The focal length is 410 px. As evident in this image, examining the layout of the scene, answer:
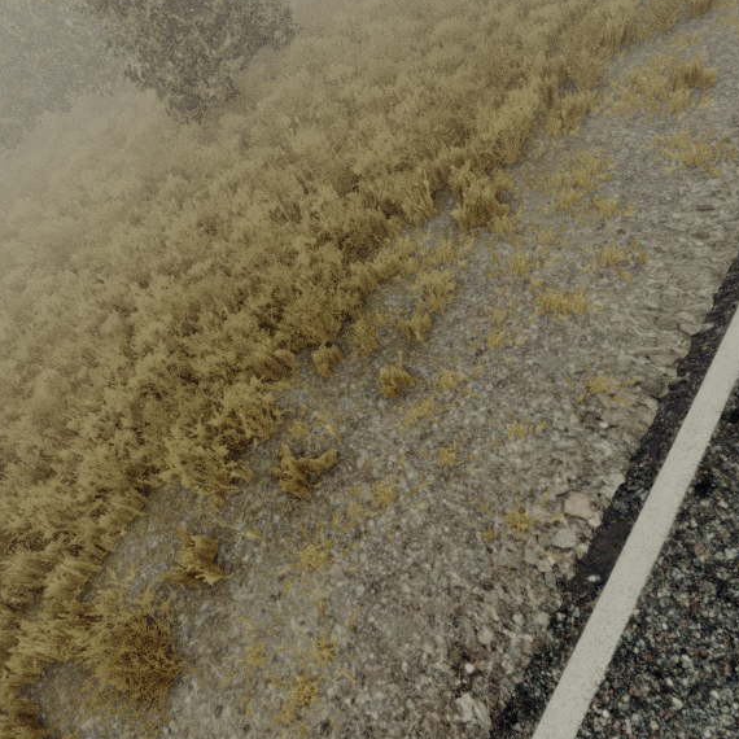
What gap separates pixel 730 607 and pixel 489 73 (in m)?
7.70

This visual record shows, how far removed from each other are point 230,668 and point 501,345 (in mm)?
3466

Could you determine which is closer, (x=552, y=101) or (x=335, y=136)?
(x=552, y=101)

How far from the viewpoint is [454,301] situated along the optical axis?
449 cm

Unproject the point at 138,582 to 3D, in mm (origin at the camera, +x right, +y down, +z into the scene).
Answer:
(-2112, 1945, 3713)

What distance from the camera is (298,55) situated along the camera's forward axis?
10.1 metres

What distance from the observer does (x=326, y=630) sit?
9.84 feet

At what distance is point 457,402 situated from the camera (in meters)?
3.76

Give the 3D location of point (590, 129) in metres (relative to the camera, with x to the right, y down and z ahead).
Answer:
(2.86, -3.12, 5.49)

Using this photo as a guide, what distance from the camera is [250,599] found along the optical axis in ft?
10.8

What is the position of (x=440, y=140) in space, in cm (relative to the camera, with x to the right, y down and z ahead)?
(99, -323, 594)

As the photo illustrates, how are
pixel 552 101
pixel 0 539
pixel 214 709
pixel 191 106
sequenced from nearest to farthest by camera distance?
pixel 214 709 → pixel 0 539 → pixel 552 101 → pixel 191 106

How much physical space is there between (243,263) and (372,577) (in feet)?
14.0

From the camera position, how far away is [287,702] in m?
2.81

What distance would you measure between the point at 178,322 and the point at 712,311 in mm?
6002

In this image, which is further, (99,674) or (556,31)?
(556,31)

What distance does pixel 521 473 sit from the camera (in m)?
3.22

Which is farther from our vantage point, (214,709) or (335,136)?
(335,136)

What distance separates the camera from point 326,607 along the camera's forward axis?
122 inches

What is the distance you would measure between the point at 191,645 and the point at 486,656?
7.48 feet

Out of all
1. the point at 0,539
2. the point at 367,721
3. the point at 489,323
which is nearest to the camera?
the point at 367,721

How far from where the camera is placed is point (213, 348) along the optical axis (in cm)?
504

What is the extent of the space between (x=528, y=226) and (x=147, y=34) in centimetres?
877
